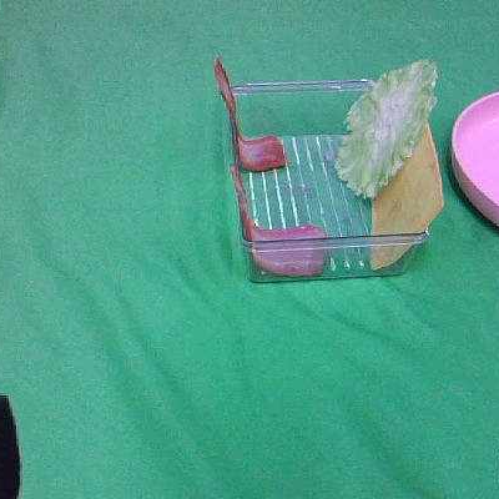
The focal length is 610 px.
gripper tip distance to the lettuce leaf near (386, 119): 17in.
